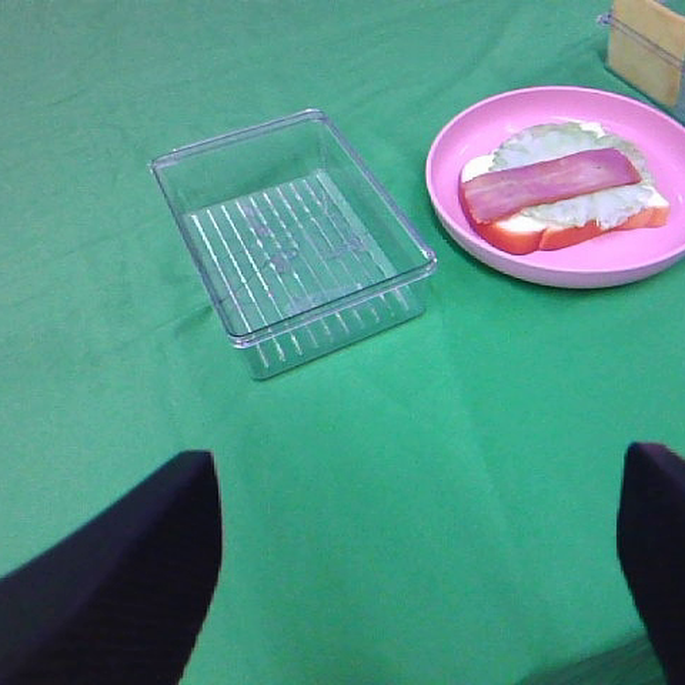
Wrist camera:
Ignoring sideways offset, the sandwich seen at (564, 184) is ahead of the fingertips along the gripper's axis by 40 cm.
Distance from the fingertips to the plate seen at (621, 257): 41 cm.
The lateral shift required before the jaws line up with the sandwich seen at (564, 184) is 11 cm to the right.
